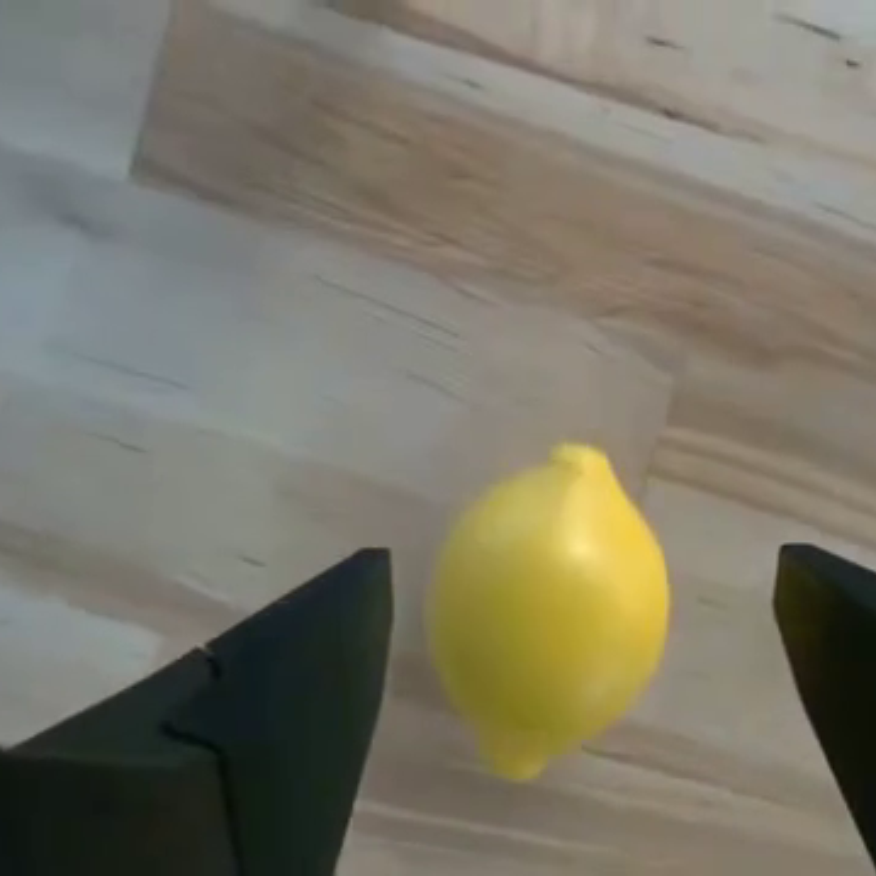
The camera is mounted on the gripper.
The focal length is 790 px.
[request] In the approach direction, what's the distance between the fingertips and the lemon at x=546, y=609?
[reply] Estimated 1.6 cm.
